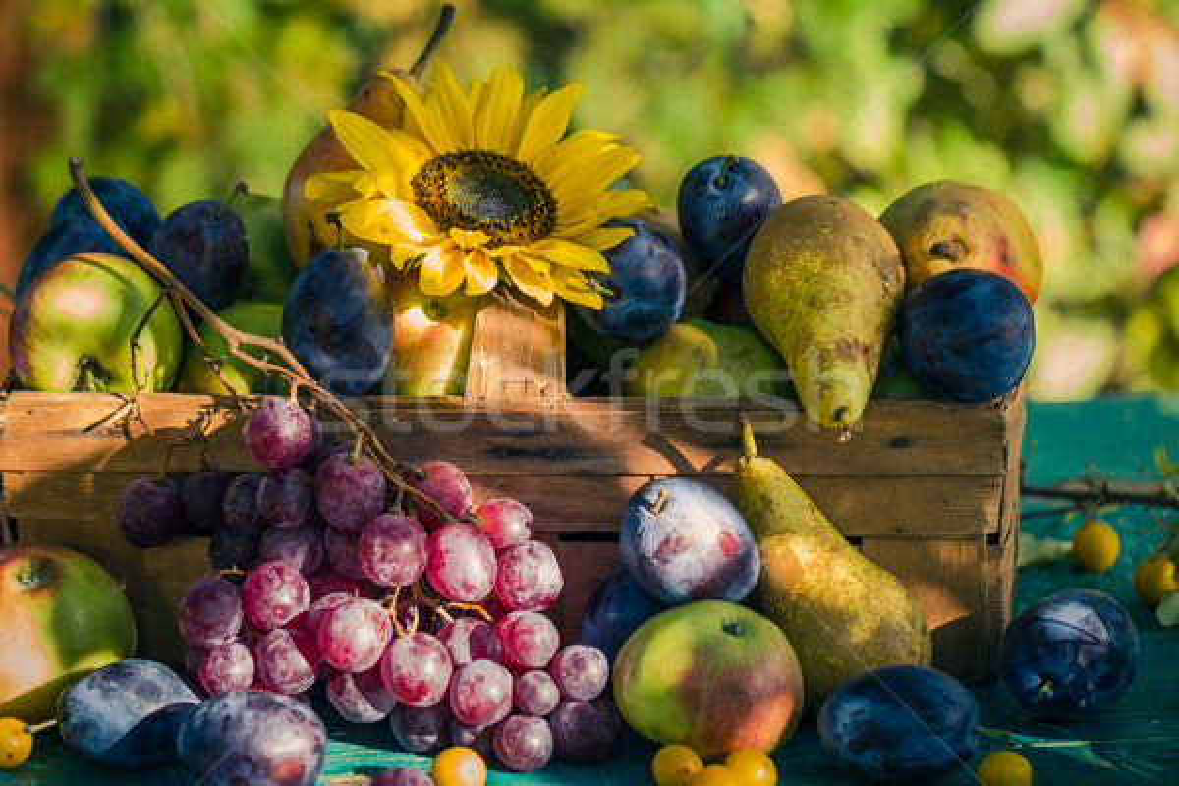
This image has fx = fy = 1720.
Prompt: width of the blue plum located at (340,319)?
Response: approx. 4.0 centimetres

Prompt: Grasp planning: width of the purple grape located at (350,492)?
Response: approx. 2.3 centimetres

Prompt: Depth estimate for the grape stem located at (242,340), please.
Response: approx. 60.9 centimetres

Prompt: What's the actual width across the red-blushed apple located at (710,678)?
Response: approx. 6.2 centimetres

Prompt: What's the camera's distance to the blue plum located at (340,319)?
Response: approx. 63.0 centimetres

